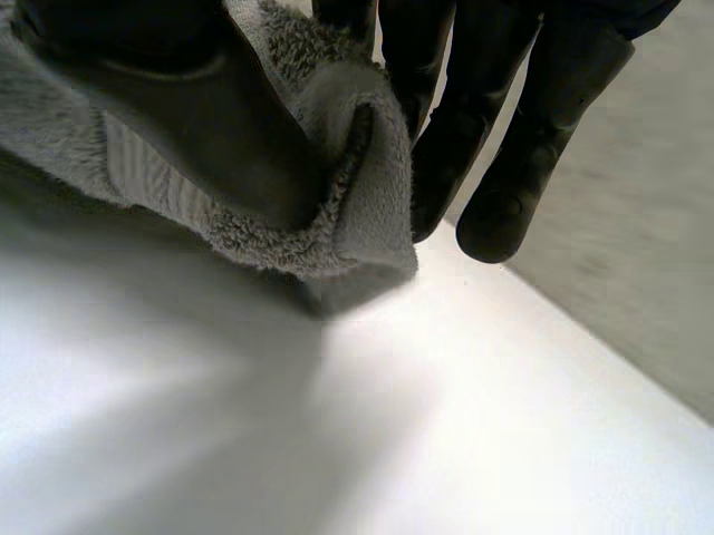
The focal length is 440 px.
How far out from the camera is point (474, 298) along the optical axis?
1.530ft

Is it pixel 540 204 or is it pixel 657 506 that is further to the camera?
pixel 540 204

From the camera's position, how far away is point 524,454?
0.955 feet

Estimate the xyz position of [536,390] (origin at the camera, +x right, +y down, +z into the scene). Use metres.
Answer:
(0.154, 0.107, 0.369)

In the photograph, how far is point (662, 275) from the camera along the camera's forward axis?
54.0 cm

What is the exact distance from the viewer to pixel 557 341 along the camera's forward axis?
0.493 m

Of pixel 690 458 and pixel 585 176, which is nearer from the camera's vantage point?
pixel 690 458

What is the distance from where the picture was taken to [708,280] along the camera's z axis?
20.28 inches

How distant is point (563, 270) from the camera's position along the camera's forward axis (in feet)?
1.969

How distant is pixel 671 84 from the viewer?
514mm

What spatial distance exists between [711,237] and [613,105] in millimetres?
197

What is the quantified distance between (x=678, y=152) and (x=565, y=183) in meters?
0.127

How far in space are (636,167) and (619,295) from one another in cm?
16.4

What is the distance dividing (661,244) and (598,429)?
29.2 cm

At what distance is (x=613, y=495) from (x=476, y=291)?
0.232 m

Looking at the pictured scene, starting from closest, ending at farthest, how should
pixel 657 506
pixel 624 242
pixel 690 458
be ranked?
pixel 657 506
pixel 690 458
pixel 624 242

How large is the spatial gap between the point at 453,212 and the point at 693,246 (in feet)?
0.992

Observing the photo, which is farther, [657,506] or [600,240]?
[600,240]

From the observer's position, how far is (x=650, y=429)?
0.423 meters

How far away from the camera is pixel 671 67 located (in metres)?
0.512

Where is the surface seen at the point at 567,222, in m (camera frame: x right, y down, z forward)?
(0.289, -0.056, 0.591)

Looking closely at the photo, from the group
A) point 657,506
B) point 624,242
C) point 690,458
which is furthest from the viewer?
point 624,242

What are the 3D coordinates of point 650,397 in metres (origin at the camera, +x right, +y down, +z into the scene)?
(0.345, 0.155, 0.504)
